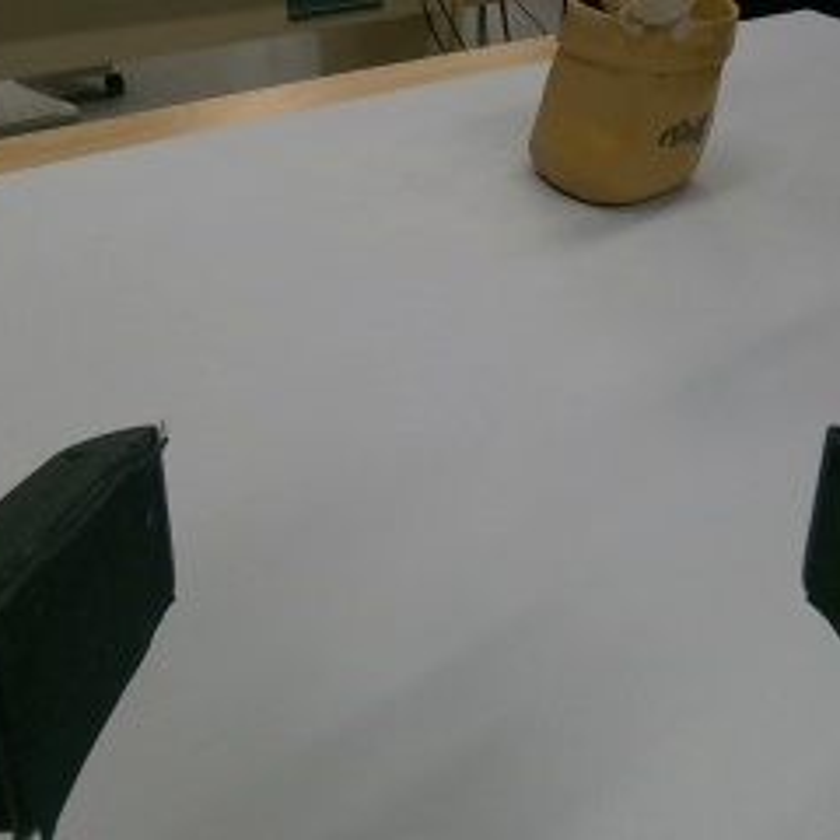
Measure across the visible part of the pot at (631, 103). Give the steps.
Physical size: about 7.5 cm
Edges: (551, 73), (713, 116)
Size in the image = sqrt((713 - 551)^2 + (116 - 73)^2) = 168 px
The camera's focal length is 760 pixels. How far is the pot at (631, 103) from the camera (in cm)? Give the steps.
Depth = focal length * physical size / size in the image = 760 * 7.5 / 168 = 33.9 cm
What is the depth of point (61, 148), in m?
0.425
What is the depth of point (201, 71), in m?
2.170
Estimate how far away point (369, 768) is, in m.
0.161
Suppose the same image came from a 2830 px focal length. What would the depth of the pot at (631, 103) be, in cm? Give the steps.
Depth = focal length * physical size / size in the image = 2830 * 7.5 / 168 = 126.3 cm
